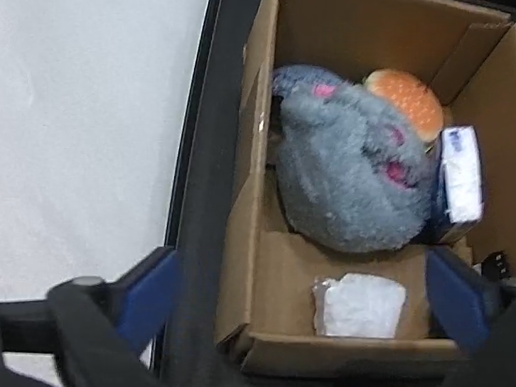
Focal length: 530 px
I'm curious, is the grey plush toy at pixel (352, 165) wider than 2 in? (Y/N)
Answer: Y.
To head to the grey plush toy, should the cardboard box at pixel (347, 23) move down or up in the image?
Answer: Down.
